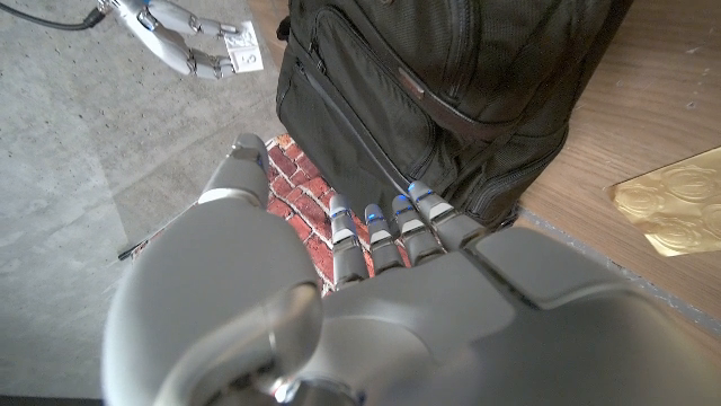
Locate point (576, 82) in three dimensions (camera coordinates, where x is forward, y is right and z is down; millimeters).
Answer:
(176, 156, -82)

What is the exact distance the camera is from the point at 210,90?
0.879 m

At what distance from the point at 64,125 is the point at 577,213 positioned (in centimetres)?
120.5

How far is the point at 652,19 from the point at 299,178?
943 millimetres

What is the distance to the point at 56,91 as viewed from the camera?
684 mm

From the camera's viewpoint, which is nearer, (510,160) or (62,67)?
(510,160)

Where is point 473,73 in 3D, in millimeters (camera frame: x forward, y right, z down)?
(178, 84, -88)

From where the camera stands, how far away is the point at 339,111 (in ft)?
1.113

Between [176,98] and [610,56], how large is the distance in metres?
1.047

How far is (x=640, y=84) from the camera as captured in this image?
0.200 meters

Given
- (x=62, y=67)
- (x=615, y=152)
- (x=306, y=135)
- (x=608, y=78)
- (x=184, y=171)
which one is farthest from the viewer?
(x=184, y=171)

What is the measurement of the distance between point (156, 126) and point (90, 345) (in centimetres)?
96.8

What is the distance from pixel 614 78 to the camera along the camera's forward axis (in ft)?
0.690

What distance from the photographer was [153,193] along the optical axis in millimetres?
938

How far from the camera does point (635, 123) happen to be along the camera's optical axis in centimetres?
21.6

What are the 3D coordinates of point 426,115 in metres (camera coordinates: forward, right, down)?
(0.242, 0.069, -0.083)

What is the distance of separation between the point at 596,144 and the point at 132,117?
1.115 meters

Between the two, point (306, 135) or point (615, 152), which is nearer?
point (615, 152)

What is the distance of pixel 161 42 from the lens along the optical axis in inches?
16.60

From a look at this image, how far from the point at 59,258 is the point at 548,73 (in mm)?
1382

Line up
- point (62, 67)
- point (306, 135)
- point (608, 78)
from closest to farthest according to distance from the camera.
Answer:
point (608, 78) < point (306, 135) < point (62, 67)

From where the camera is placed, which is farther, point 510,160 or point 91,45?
point 91,45

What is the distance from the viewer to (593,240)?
0.311 m
